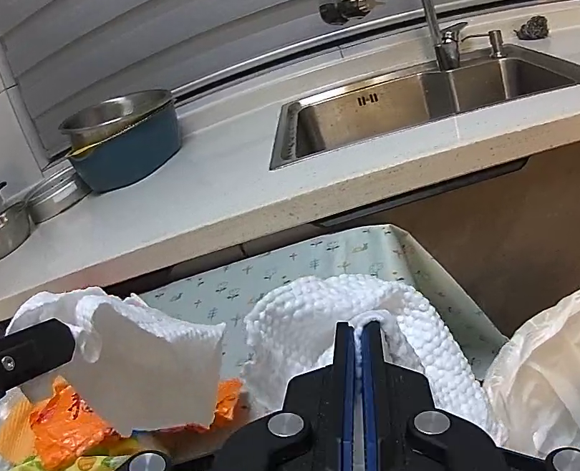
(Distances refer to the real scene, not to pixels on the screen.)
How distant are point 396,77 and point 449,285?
0.56m

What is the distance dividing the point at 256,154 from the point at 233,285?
28.2 cm

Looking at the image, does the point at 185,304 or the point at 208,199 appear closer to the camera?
the point at 185,304

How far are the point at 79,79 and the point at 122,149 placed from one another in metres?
0.42

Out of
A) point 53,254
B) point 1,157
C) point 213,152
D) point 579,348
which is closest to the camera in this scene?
point 579,348

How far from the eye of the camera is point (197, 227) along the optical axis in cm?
57.9

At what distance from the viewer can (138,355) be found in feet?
0.62

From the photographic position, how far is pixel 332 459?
75mm

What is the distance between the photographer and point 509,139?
50.4 cm

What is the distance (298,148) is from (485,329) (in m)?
0.44

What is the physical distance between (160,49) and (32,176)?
1.777 feet

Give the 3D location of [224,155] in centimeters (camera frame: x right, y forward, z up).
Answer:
(-12.5, 82.0, 14.8)

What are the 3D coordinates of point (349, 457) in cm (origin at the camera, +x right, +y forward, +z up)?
(1.0, 7.6, -4.2)

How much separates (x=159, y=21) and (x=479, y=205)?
2.943ft

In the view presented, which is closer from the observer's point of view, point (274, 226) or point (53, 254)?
point (274, 226)

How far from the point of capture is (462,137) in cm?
52.6

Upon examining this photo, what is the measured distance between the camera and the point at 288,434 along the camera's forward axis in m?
0.08

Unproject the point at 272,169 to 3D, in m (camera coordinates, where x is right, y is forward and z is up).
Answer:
(-0.027, 0.660, 0.098)

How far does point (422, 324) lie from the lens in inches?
5.30

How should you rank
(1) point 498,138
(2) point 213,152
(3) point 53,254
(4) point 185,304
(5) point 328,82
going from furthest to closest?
(5) point 328,82 > (2) point 213,152 > (3) point 53,254 > (4) point 185,304 > (1) point 498,138

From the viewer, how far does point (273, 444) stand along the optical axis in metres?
0.08

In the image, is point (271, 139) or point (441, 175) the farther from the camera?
point (271, 139)

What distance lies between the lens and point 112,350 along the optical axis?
0.18m
